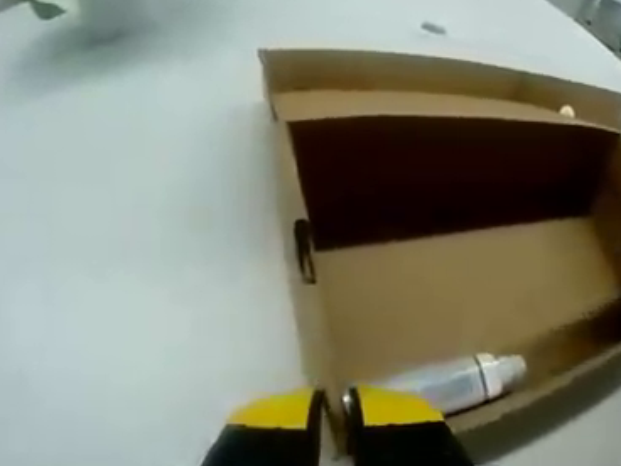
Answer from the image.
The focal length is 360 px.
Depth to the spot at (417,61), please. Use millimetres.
314 millimetres

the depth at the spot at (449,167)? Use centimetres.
22.0 centimetres

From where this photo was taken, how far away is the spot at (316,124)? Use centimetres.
18.2 centimetres

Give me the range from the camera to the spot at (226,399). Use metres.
0.180 metres

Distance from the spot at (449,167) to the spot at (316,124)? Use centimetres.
9.8 centimetres

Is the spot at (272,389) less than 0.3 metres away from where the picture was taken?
yes

